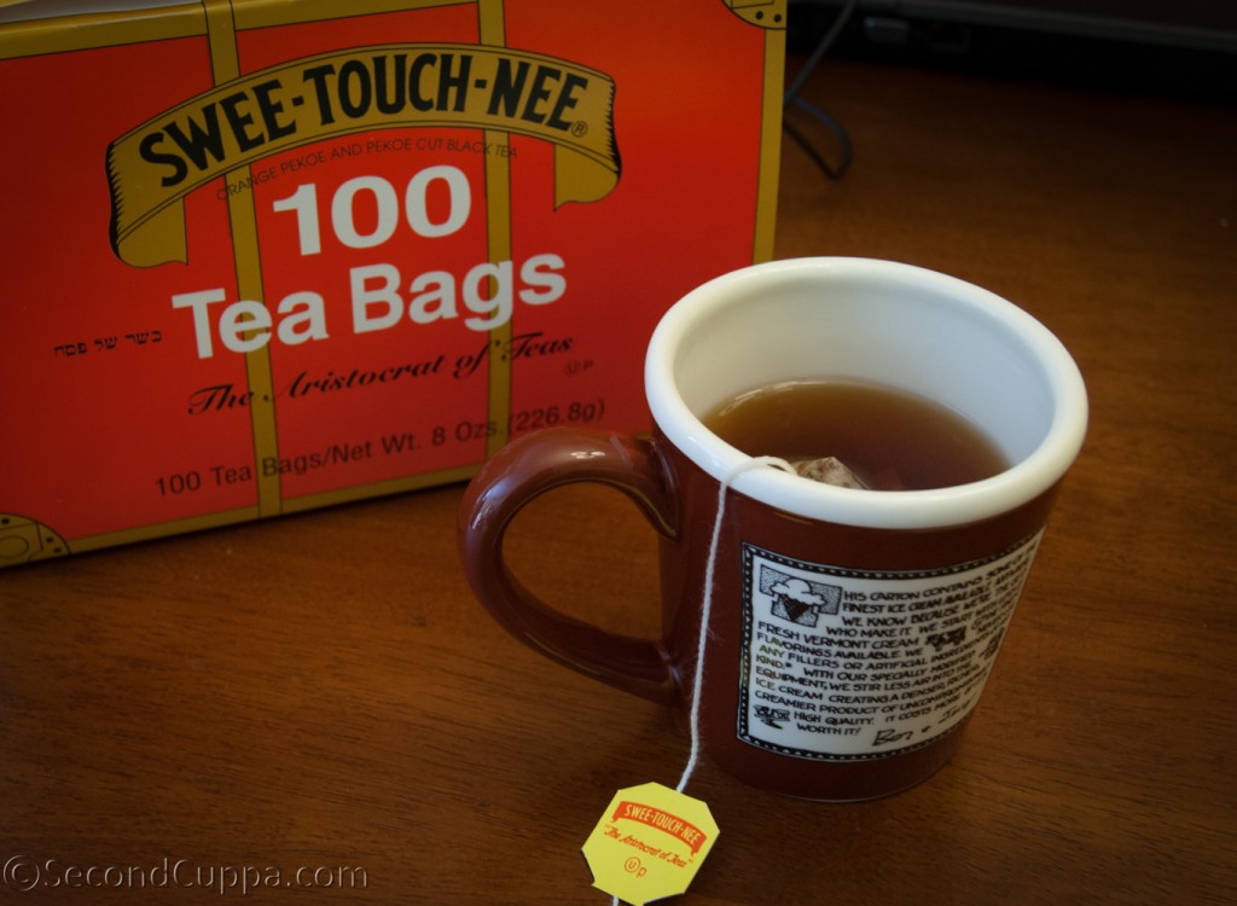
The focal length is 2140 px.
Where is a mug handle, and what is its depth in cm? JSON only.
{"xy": [523, 605], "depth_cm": 44.4}
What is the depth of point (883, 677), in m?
0.421
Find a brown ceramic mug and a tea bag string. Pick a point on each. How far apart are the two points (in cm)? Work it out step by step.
Brown ceramic mug: at (807, 536), depth ~ 40.1 cm
Tea bag string: at (709, 605), depth ~ 43.0 cm
Gap across the image ~ 2.3 cm
Depth gap = 43.0 - 40.1 = 2.9 cm
Distance = sqrt(gap across the image**2 + depth gap**2) = sqrt(2.3**2 + 2.9**2) = 3.7 cm
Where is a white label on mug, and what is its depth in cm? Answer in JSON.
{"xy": [867, 652], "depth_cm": 41.6}
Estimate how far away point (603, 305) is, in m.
0.524
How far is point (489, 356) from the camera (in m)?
0.523
